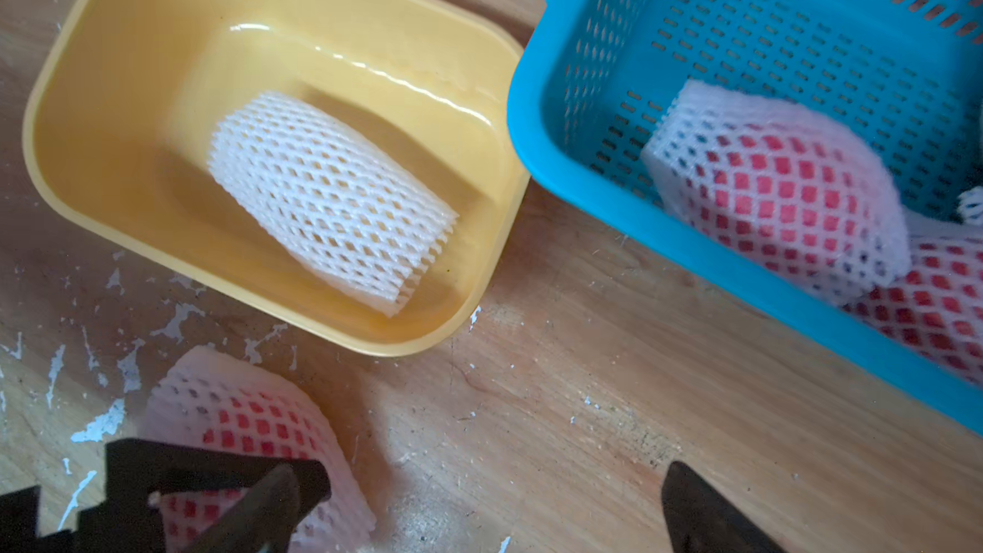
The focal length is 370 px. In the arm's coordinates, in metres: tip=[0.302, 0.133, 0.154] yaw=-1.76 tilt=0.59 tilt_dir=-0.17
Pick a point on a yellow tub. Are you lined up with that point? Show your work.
Yellow tub: at (75, 166)
Where the gripper would land: (486, 388)
Gap right in the picture: about -0.217 m
Gap up in the picture: about 0.113 m
Picture right, in the arm's axes = (cos(yaw), sin(yaw)) = (cos(-1.76), sin(-1.76)) = (-0.188, -0.982)
Picture up, in the arm's axes = (-sin(yaw), cos(yaw)) = (0.982, -0.188)
Move = gap right * picture right + gap up * picture up = -0.217 * (-0.188, -0.982) + 0.113 * (0.982, -0.188) = (0.152, 0.192) m
Goal = tip + move = (0.302, 0.133) + (0.152, 0.192) = (0.454, 0.325) m
Distance to move = sqrt(0.152^2 + 0.192^2) = 0.245 m
Lined up (within 0.02 m)? 0.245 >= 0.02, so no
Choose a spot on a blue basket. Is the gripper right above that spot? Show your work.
Blue basket: at (652, 218)
Where the gripper would land: (486, 388)
Gap right in the picture: about 0.060 m
Gap up in the picture: about 0.074 m
Picture right, in the arm's axes = (cos(yaw), sin(yaw)) = (cos(-1.76), sin(-1.76)) = (-0.188, -0.982)
Picture up, in the arm's axes = (-sin(yaw), cos(yaw)) = (0.982, -0.188)
Move = gap right * picture right + gap up * picture up = 0.060 * (-0.188, -0.982) + 0.074 * (0.982, -0.188) = (0.061, -0.073) m
Goal = tip + move = (0.302, 0.133) + (0.061, -0.073) = (0.363, 0.060) m
Distance to move = sqrt(0.061^2 + (-0.073)^2) = 0.095 m
Lined up (within 0.02 m)? 0.095 >= 0.02, so no
